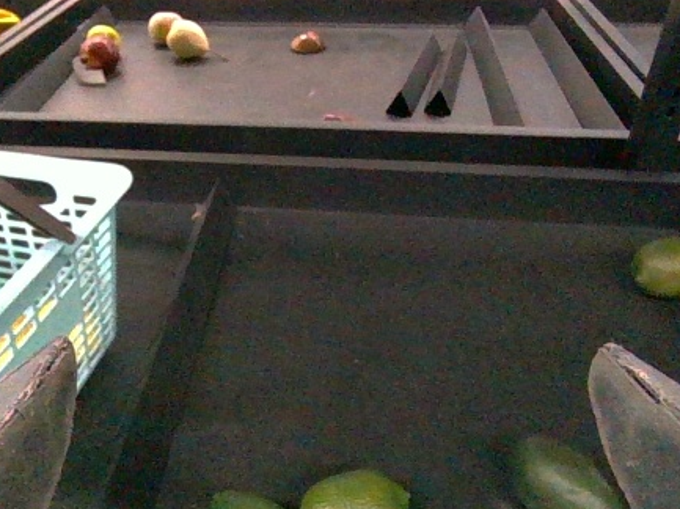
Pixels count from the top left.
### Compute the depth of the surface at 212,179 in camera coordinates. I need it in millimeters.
That's 837 millimeters.

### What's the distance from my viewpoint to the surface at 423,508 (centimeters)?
The camera is 51.7 centimeters from the surface at 423,508.

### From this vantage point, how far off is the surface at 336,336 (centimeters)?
The surface at 336,336 sits about 68.4 centimeters away.

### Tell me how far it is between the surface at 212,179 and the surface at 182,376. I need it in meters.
Straight line: 0.323 meters.

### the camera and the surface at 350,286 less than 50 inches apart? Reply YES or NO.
YES.

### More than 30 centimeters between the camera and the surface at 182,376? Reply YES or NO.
YES.

